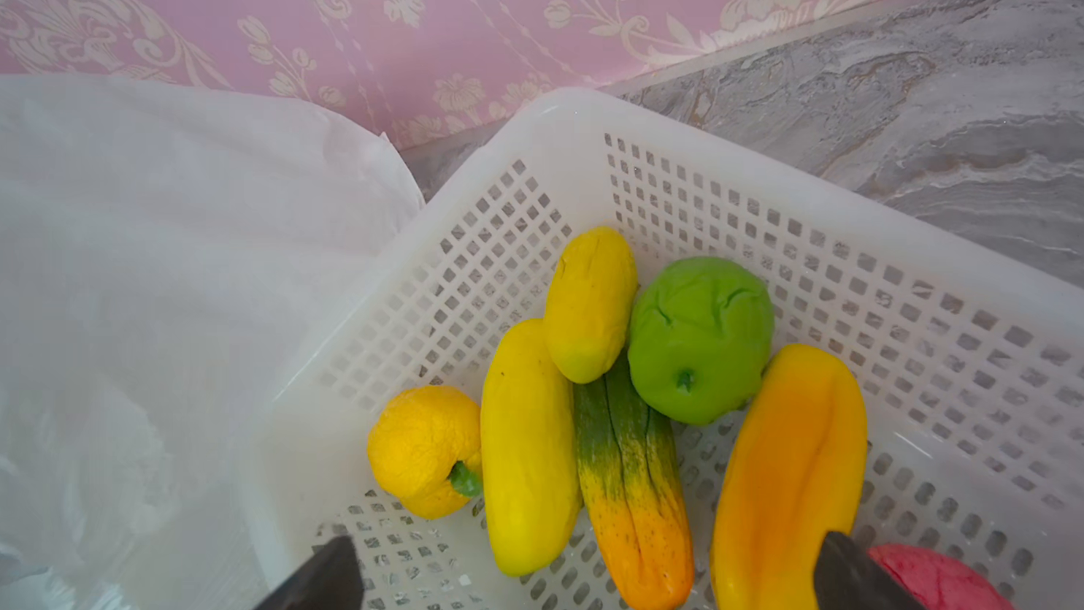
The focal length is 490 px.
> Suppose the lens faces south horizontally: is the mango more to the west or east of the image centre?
west
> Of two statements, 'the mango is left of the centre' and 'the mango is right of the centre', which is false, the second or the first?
the first
